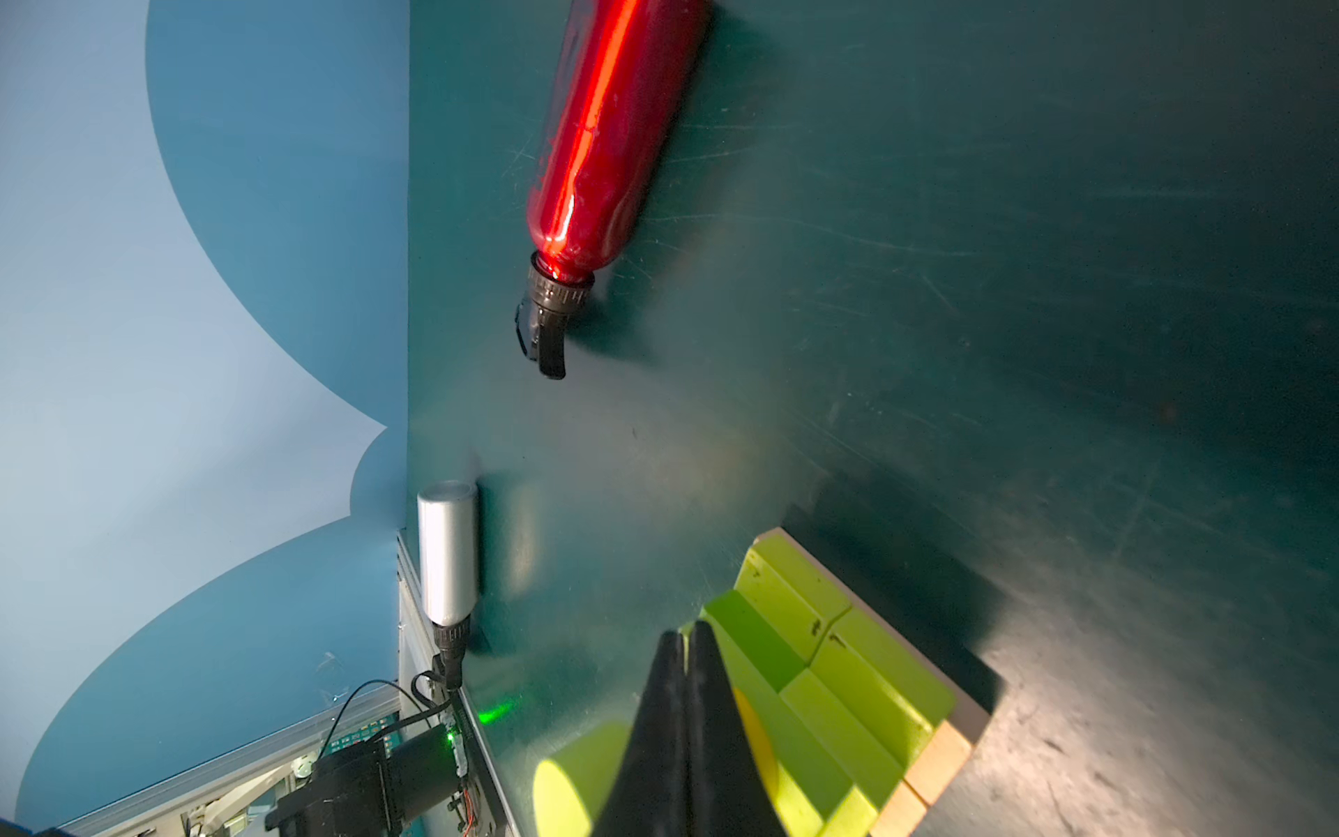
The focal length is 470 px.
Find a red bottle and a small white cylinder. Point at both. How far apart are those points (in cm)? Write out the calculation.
Red bottle: pixel (630, 44), depth ≈ 16.1 cm
Small white cylinder: pixel (448, 501), depth ≈ 38.8 cm
Difference across the image ≈ 26.1 cm
Depth difference = 38.8 - 16.1 = 22.7 cm
Straight-line distance = √(difference across the image² + depth difference²) = √(26.1² + 22.7²) = 34.6 cm
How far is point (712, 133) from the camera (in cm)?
18.2
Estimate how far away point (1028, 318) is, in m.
0.113
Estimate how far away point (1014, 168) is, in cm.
11.2
